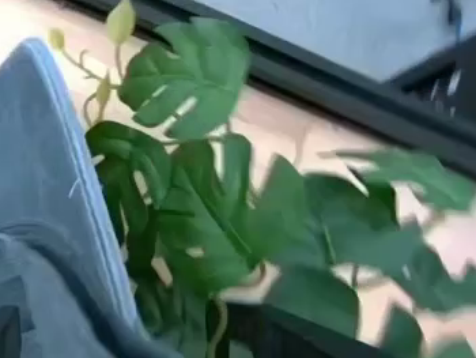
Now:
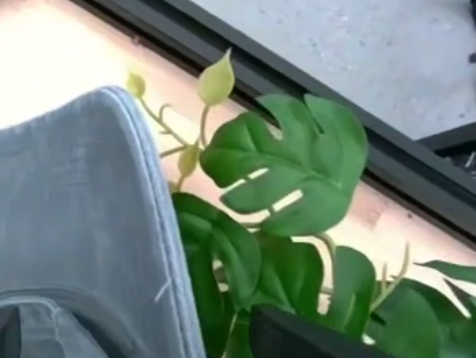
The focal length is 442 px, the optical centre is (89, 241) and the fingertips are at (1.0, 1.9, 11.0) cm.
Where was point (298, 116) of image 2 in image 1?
[189, 36]
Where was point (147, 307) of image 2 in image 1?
[72, 209]
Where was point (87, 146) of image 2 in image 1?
[20, 96]
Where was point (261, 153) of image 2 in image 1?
[162, 74]
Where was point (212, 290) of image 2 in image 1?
[138, 201]
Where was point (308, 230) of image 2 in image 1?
[203, 128]
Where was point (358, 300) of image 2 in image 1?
[241, 175]
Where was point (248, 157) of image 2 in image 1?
[152, 80]
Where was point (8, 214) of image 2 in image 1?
out of view
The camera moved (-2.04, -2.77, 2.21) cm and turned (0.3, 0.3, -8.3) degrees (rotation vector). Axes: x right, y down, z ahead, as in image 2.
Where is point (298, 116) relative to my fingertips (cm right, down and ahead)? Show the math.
Same point in image 1: (189, 36)
Lens distortion: small
With the camera's turn undone = (189, 36) rotated by (-0.3, -0.3, 8.3) degrees = (215, 55)
Shift in x = 215 - 298 = -83 px
Pixels from centre = 215 - 89 = 126 px
Depth = (focal length * move right - pixels from centre * move ahead) / shift = (442 * (-2.04) - 126 * 2.21) / (-83) = (-901.68 - 278.46) / (-83) = -1180.14 / (-83) = 14.2 cm
Right of the camera = (x - centre x) * depth / focal length = (298 - 89) * 14.2 / 442 = 6.7 cm
Down from the camera = (y - centre y) * depth / focal length = (116 - 241) * 14.2 / 442 = -4.0 cm
From the fingertips = (right, down, depth) - fingertips = (6.7, -4.0, 14.2) - (1.0, 1.9, 11.0) = (5.7, -5.9, 3.2) cm
Between the fingers? no
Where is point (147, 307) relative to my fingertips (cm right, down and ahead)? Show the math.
Same point in image 1: (72, 209)
Lens distortion: small
With the camera's turn undone = (72, 209) rotated by (-0.3, -0.3, 8.3) degrees = (74, 209)
Shift in y = 209 - 307 = -98 px
Pixels from centre = 209 - 241 = -32 px
Depth = (focal length * move down - pixels from centre * move ahead) / shift = (442 * (-2.77) - (-32) * 2.21) / (-98) = (-1224.34 - (-70.72)) / (-98) = -1153.62 / (-98) = 11.8 cm
Right of the camera = (x - centre x) * depth / focal length = (147 - 89) * 11.8 / 442 = 1.5 cm
Down from the camera = (y - centre y) * depth / focal length = (307 - 241) * 11.8 / 442 = 1.8 cm
From the fingertips = (right, down, depth) - fingertips = (1.5, 1.8, 11.8) - (1.0, 1.9, 11.0) = (0.5, -0.1, 0.8) cm
Between the fingers? maybe
